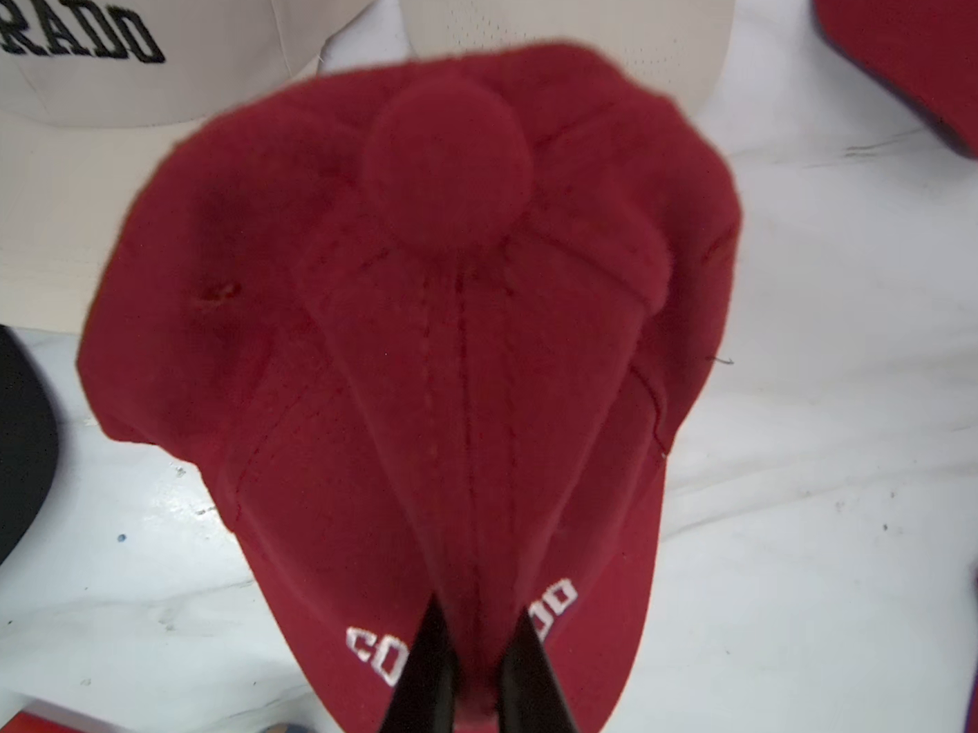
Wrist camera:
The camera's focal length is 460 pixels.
Suppose the image is cut down the middle and the two halves trade places. Would the cream fabric cap at (648, 10) then sit in the right-hand half? Answer: no
If a sensor reports each object's distance from the lens in meters, which reading would be higher, the cream fabric cap at (648, 10) or the maroon cap at (408, 315)? Answer: the cream fabric cap
Always grabbing the rightmost remaining item in view, which of the maroon cap at (408, 315) or the cream fabric cap at (648, 10) gets picked second? Answer: the maroon cap
In a re-render with exponential distance fog, which would show stronger contrast, the cream fabric cap at (648, 10) or the maroon cap at (408, 315)? Answer: the maroon cap
In pixel coordinates with the origin at the top-left and y increasing downward, which has the smaller y value: the maroon cap at (408, 315) or the cream fabric cap at (648, 10)? Answer: the cream fabric cap
Which of the maroon cap at (408, 315) or the cream fabric cap at (648, 10) has the larger y coordinate if y increases downward in the image? Answer: the maroon cap
